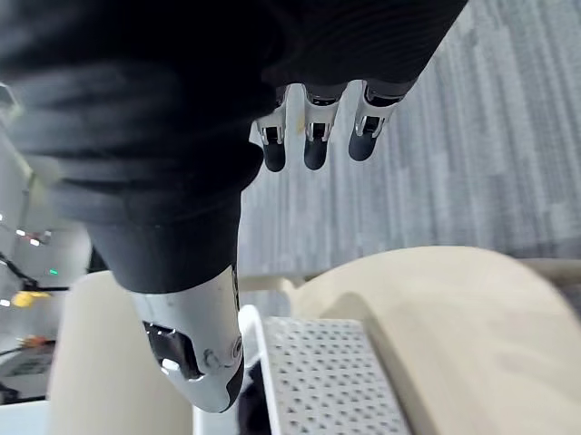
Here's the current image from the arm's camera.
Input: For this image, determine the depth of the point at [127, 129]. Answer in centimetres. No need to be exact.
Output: ~4 cm.
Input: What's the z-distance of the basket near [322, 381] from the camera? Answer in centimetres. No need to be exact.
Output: ~25 cm.
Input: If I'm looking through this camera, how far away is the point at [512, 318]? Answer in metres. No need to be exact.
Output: ~0.18 m.
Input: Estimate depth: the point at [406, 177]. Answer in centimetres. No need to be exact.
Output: ~77 cm.
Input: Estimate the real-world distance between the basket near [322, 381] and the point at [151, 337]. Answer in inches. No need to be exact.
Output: ~9 in.
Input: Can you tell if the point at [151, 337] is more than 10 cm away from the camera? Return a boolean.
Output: False
